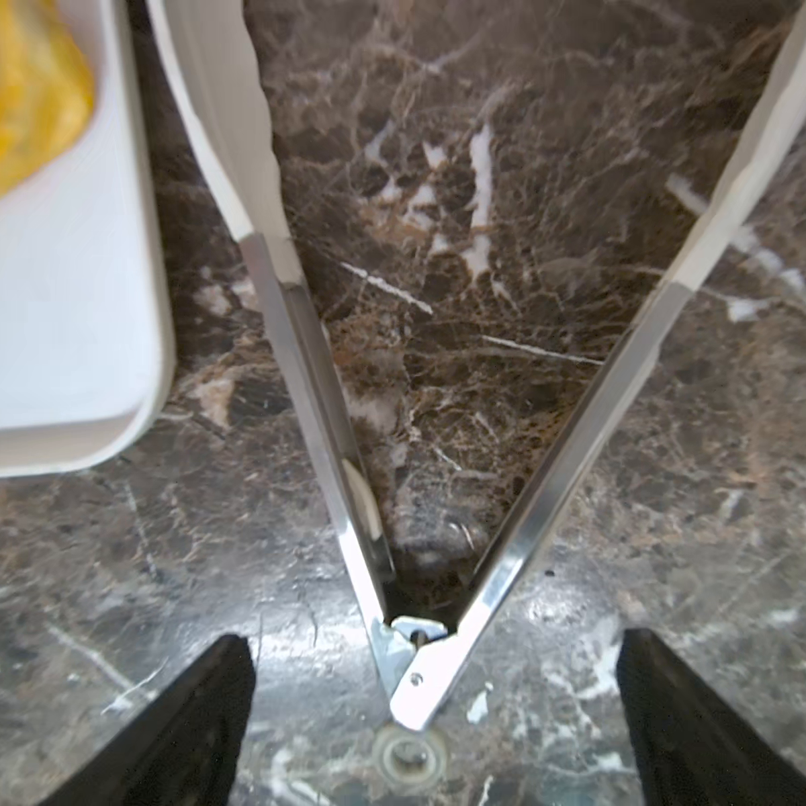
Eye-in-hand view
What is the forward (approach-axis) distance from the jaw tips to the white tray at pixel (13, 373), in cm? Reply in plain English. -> Depth-wise, along the approach, the white tray at pixel (13, 373) lies in front of the fingers by 6.9 centimeters.
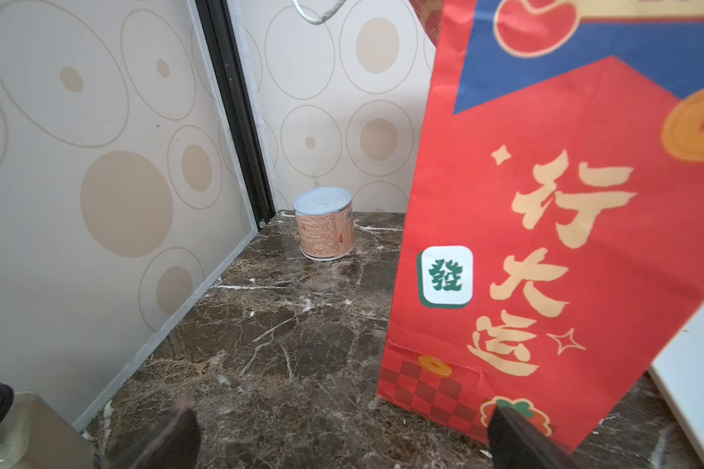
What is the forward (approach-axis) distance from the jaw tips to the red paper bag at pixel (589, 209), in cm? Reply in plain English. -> Depth-wise, along the approach, the red paper bag at pixel (589, 209) lies in front of the fingers by 4.5 centimeters.
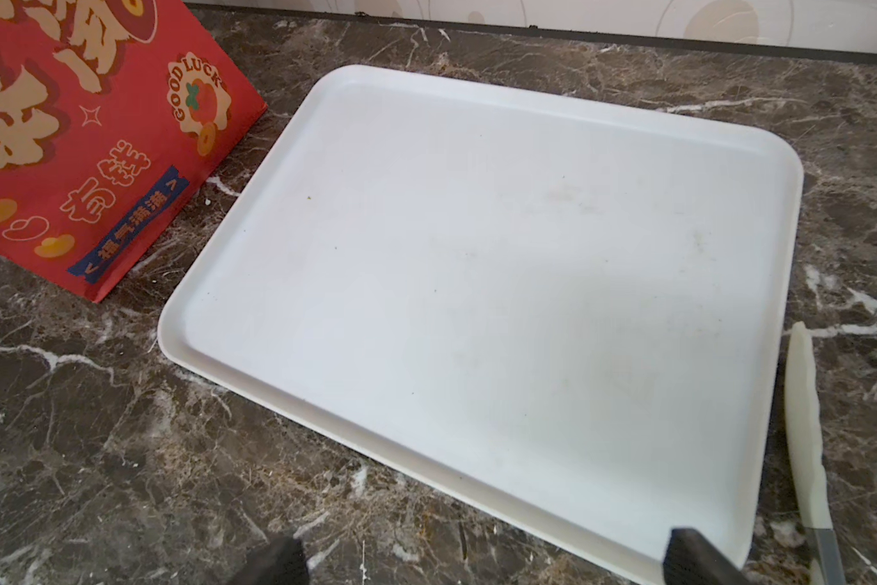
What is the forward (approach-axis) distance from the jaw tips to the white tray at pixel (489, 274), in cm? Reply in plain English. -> Depth-wise, along the approach, the white tray at pixel (489, 274) lies in front of the fingers by 20.2 centimeters.
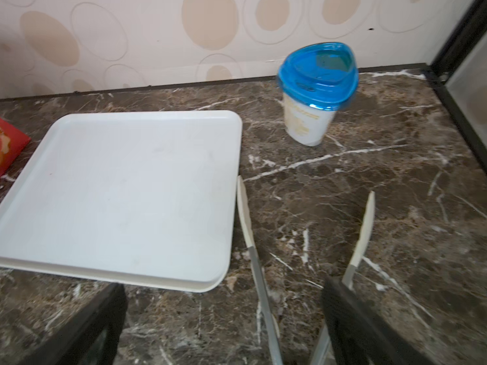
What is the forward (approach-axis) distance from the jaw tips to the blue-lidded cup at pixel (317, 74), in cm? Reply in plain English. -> Depth-wise, along the approach, the blue-lidded cup at pixel (317, 74) lies in front of the fingers by 22.0 centimeters.
